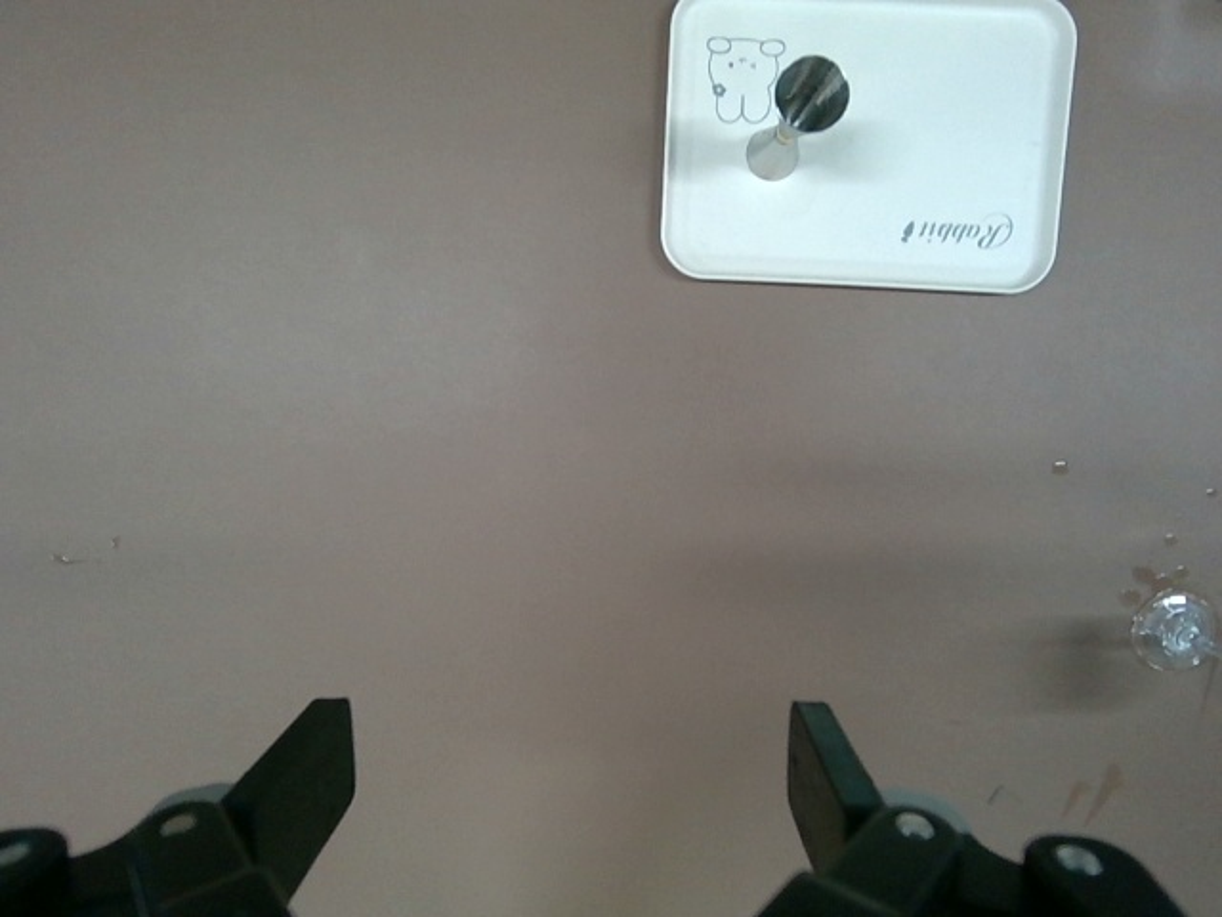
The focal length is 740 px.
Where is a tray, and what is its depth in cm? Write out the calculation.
Position in the image: (955, 151)
Edges: (665, 130), (1066, 149)
Size in pixels = √((1066 − 665)² + (149 − 130)²) = 401 px
Real size ≈ 31.3 cm
Distance from the camera = focal length × real size ÷ size in pixels = 740 × 31.3 ÷ 401 = 57.8 cm
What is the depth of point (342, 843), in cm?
63.3
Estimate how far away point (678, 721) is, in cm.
62.1
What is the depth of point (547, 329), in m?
0.589
